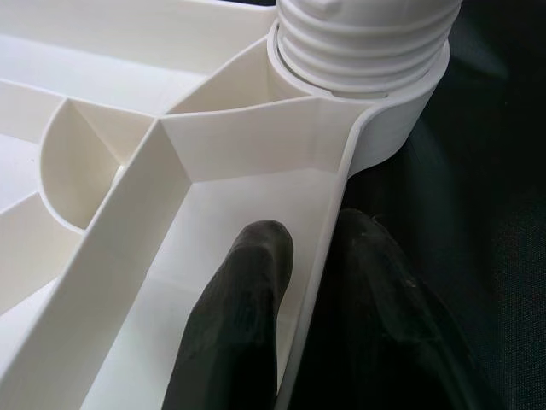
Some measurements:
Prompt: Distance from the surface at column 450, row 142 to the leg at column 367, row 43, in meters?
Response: 0.067 m.

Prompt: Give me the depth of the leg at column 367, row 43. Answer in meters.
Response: 0.080 m.

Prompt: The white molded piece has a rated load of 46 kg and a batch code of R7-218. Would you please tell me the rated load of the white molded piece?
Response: The rated load of the white molded piece is 46 kg.

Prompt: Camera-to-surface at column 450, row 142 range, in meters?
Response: 0.129 m.

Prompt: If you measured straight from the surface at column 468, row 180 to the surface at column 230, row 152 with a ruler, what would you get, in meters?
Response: 0.083 m.

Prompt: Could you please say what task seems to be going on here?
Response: The gripper seems to be grasping the edge wall of a white molded piece.

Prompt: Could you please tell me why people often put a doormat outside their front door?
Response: People use a doormat so that they can wipe dirt off their shoes before going inside.

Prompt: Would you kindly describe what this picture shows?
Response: The picture shows two dark gripper fingers on either side of the edge of a white molded piece with raised walls and a ribbed part at its corner, against a dark background.

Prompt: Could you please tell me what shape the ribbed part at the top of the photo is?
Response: The ribbed part is cylindrical.

